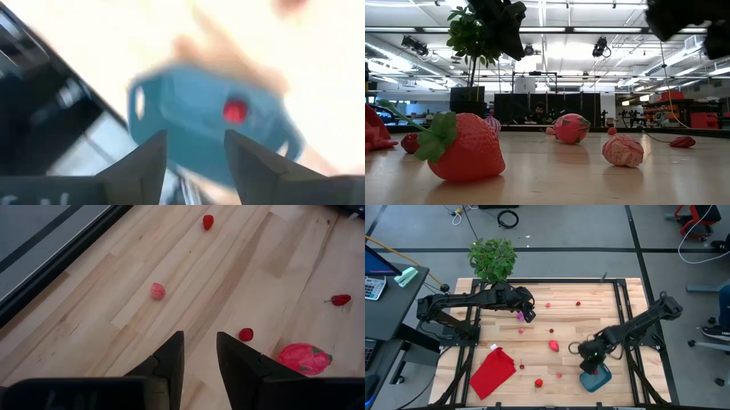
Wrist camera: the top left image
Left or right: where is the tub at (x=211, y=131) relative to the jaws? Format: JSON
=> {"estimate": "right"}
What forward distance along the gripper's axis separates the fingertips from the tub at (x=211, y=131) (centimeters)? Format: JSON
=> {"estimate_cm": 11.3}
